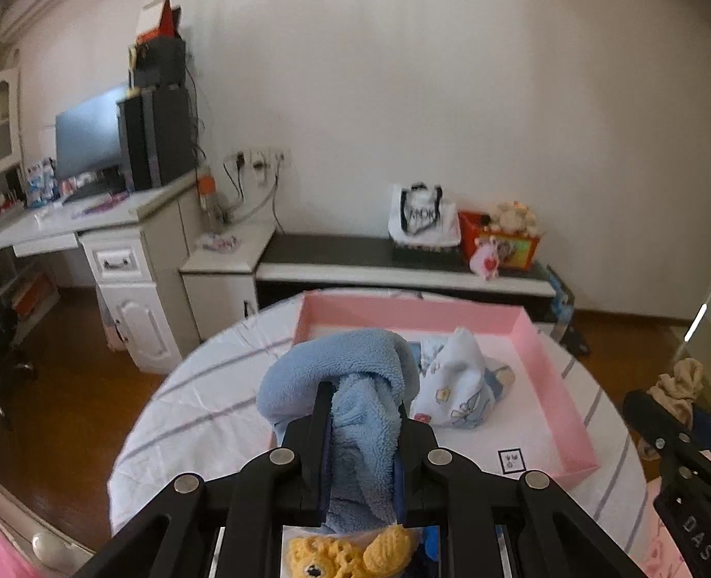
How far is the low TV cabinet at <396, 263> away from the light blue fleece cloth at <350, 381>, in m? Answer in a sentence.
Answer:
It's about 1.210 meters.
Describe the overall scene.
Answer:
A black gripper holds a fuzzy blue cloth in a room with a plain pale wall and a brown floor. Below it is a round table with a striped white cover, holding a shallow box with a pink rim and some patterned cloth inside. Behind are a desk with a screen, white cabinets, and a low unit with a white bag and soft toys on it.
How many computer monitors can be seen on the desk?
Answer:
There is one monitor on the desk.
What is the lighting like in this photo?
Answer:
Soft and fairly dim indoor light.
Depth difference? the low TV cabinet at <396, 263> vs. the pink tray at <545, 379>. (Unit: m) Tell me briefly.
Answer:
Looks like 0.962 meters.
